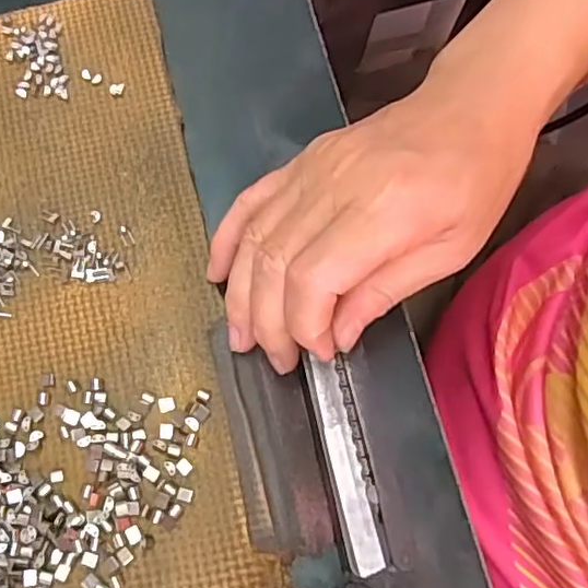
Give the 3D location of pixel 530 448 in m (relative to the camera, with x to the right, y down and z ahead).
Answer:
(0.106, 0.073, 0.327)

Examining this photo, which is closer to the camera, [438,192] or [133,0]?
[438,192]

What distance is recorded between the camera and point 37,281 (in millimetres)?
290

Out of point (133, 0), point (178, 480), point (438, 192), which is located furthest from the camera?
point (133, 0)

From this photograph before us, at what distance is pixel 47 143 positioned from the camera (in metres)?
0.317

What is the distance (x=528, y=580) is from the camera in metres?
0.336

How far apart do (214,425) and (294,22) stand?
0.231 meters

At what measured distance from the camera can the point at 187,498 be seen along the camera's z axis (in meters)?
0.263

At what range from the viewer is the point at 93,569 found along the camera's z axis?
0.818 feet

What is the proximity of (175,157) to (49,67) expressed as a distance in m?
0.090

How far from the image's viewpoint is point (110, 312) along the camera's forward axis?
11.41 inches

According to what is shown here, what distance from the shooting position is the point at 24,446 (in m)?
0.263

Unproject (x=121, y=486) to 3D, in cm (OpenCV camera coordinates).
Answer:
(-7.4, 8.3, 26.1)

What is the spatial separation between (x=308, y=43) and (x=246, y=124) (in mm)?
61

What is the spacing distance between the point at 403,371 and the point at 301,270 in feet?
0.314

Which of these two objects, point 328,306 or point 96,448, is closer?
point 328,306

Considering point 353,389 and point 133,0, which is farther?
point 133,0

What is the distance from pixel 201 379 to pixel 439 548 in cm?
12.0

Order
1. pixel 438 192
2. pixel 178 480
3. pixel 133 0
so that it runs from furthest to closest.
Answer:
pixel 133 0
pixel 178 480
pixel 438 192

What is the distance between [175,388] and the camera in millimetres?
283

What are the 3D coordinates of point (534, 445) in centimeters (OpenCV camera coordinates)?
(10.7, 7.1, 32.4)

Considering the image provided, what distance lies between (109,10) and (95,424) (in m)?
0.232

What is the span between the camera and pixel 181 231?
1.009ft
